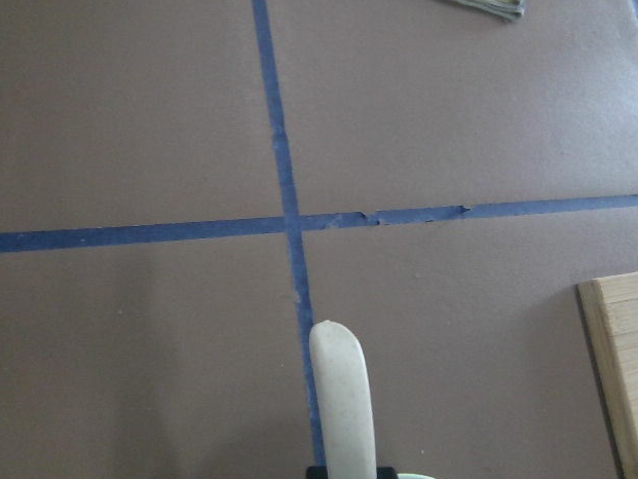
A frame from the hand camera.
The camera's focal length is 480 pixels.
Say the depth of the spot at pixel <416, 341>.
0.298 m
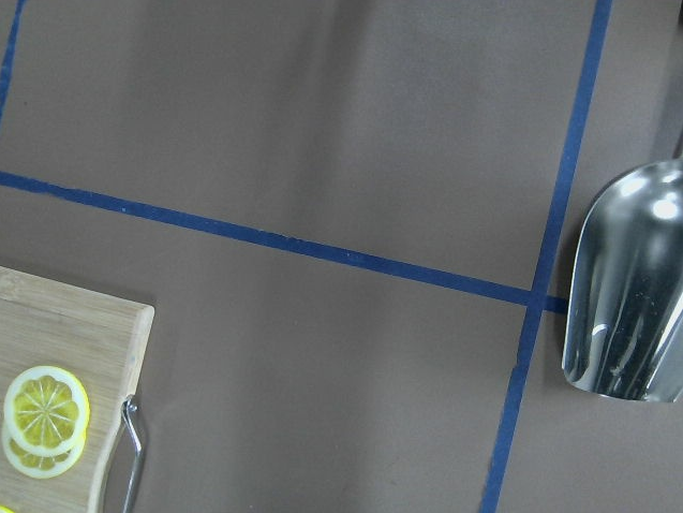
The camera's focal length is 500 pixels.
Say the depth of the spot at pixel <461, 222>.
0.325 m
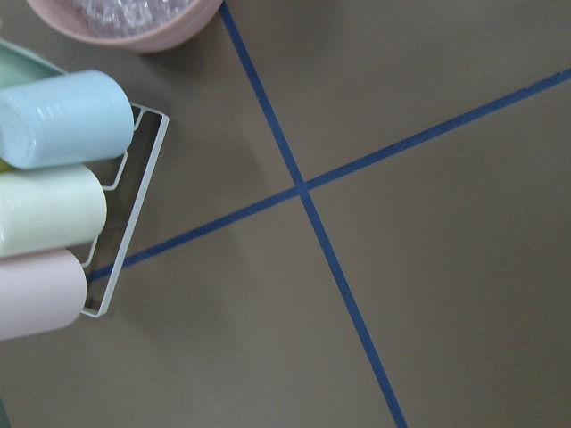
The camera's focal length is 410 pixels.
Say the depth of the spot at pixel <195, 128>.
0.443 m
